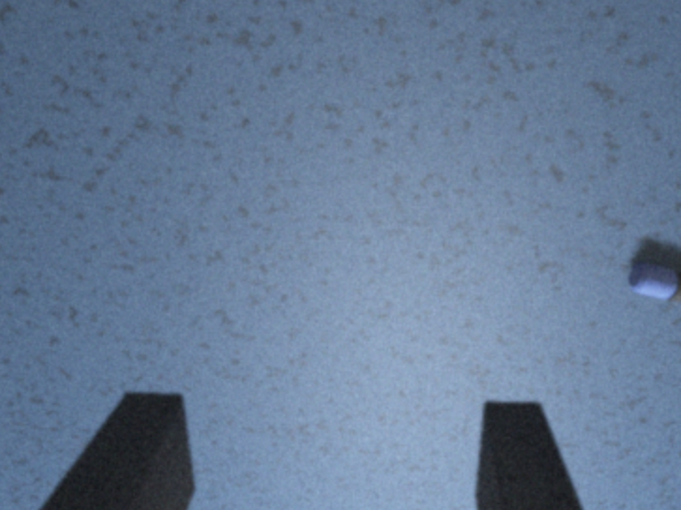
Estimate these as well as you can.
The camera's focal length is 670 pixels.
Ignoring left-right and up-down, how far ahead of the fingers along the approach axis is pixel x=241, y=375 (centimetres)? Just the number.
8.8

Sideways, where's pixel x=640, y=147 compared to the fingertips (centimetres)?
6.8 to the right

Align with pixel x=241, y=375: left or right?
left

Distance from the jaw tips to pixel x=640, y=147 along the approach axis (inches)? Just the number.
2.6

